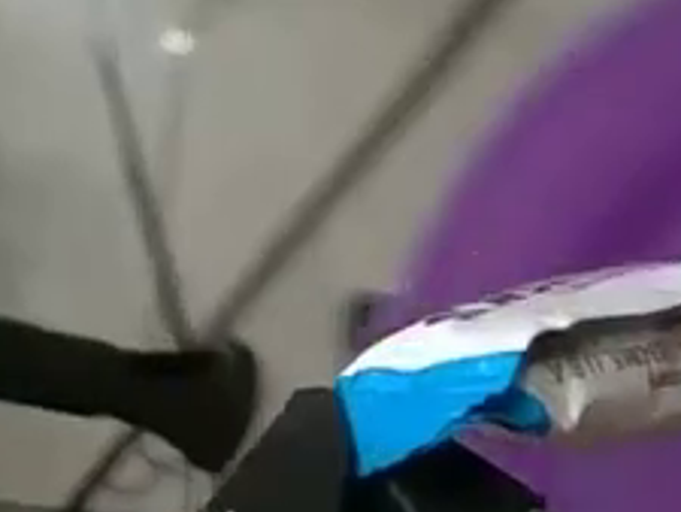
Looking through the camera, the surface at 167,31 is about 254 centimeters away.
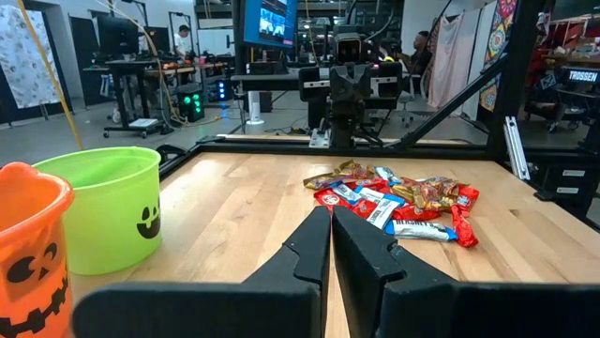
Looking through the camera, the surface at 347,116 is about 72 centimeters away.
